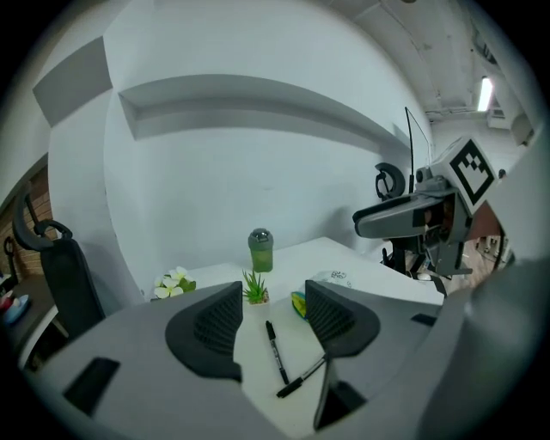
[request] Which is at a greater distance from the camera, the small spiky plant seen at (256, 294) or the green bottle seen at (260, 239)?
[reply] The green bottle.
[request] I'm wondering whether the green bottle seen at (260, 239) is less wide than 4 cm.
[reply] No.
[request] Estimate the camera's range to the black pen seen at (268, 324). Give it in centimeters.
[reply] 24.8 cm.
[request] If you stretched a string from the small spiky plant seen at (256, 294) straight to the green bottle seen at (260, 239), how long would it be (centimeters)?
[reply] 17.2 cm.
